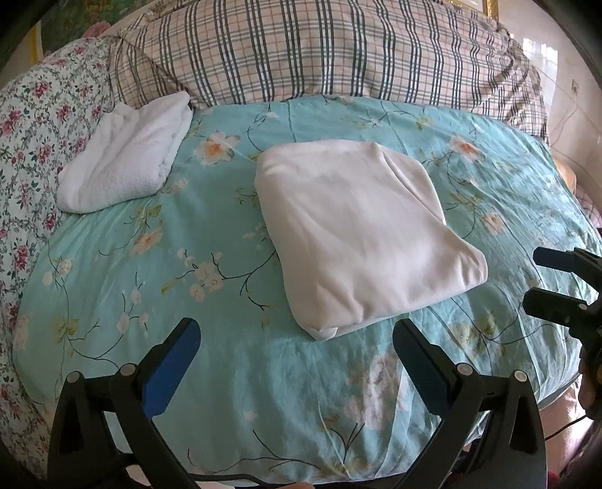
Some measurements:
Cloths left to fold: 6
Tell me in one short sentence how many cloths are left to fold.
There are 6 cloths left to fold.
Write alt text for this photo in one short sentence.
Black gripper fingers reach over a bed where two pale cloths lie on a floral sheet.
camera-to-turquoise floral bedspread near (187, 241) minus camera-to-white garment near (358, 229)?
71 millimetres
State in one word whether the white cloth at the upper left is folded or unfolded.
Folded
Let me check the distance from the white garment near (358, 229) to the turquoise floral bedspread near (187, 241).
231 millimetres
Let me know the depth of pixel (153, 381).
62 millimetres
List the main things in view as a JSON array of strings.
["white cloth in the middle", "white cloth at the upper left", "turquoise floral sheet", "plaid fabric", "white fabric with red flowers", "black gripper fingers"]
